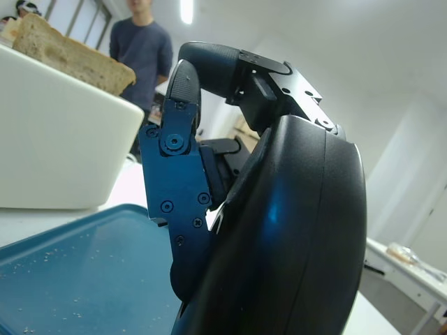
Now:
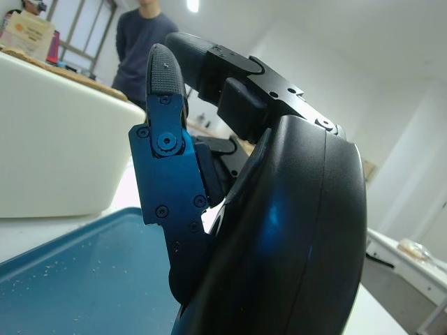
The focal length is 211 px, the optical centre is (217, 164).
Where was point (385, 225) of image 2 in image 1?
[376, 230]
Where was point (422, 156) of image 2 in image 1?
[409, 164]
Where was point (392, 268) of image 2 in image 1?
[383, 275]
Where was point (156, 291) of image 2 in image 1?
[152, 280]
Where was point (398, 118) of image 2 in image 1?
[384, 127]
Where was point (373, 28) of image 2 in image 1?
[359, 42]
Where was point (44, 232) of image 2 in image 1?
[42, 223]
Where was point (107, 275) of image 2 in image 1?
[105, 263]
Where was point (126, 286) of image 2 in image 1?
[123, 274]
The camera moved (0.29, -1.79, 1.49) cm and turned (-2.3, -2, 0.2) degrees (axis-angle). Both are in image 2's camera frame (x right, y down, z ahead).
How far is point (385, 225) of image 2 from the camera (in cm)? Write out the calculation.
In image 1: (376, 230)
Lens distortion: small
With the camera's turn undone = (376, 230) rotated by (2.3, 2, -0.2) degrees = (386, 222)
Disparity in y = 222 - 225 = -3 px, too small to triangulate
Depth ≈ 332.4 cm
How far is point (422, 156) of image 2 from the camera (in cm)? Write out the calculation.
In image 1: (409, 164)
Lens distortion: small
With the camera's turn undone = (409, 164) rotated by (2.3, 2, -0.2) degrees = (423, 155)
Disparity in x = 423 - 422 = 1 px, too small to triangulate
Depth ≈ 297.3 cm
